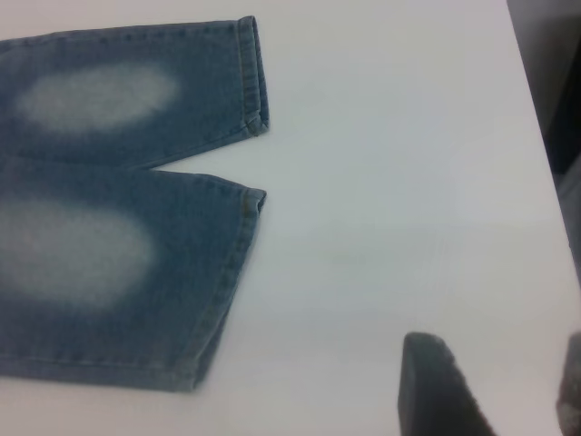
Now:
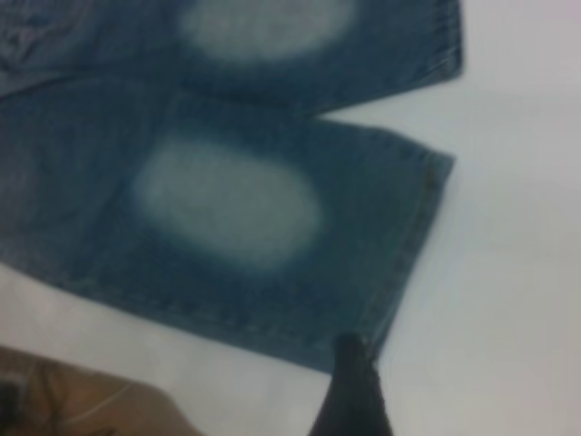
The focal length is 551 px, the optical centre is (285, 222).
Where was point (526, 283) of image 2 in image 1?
[331, 284]
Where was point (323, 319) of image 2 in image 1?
[157, 341]
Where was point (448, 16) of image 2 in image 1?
[253, 86]
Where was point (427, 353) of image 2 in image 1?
[253, 356]
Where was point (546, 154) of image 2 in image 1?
[337, 182]
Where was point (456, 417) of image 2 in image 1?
[282, 408]
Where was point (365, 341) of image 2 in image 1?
[197, 355]
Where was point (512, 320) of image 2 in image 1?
[322, 315]
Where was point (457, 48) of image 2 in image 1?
[261, 110]
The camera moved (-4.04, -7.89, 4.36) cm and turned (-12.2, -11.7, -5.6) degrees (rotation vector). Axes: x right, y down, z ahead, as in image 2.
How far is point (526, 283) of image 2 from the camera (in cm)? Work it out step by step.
Match in image 1: (331, 284)
Lens distortion: small
Without the rotation = (331, 284) rotated by (12.2, 11.7, 5.6) degrees = (447, 176)
Disparity in y = 176 − 283 = -107 px
Pixels from centre = 176 − 222 = -46 px
Depth = (focal length × move down − pixels from centre × move ahead) ÷ disparity = (551 × (-7.89) − (-46) × 4.36) ÷ (-107) = (-4347.39 − (-200.56)) ÷ (-107) = -4146.83 ÷ (-107) = 38.8 cm
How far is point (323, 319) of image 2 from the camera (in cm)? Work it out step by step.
Match in image 1: (157, 341)
Lens distortion: small
Without the rotation = (157, 341) rotated by (12.2, 11.7, 5.6) degrees = (269, 213)
Disparity in y = 213 − 319 = -106 px
Pixels from centre = 213 − 222 = -9 px
Depth = (focal length × move down − pixels from centre × move ahead) ÷ disparity = (551 × (-7.89) − (-9) × 4.36) ÷ (-106) = (-4347.39 − (-39.24)) ÷ (-106) = -4308.15 ÷ (-106) = 40.6 cm
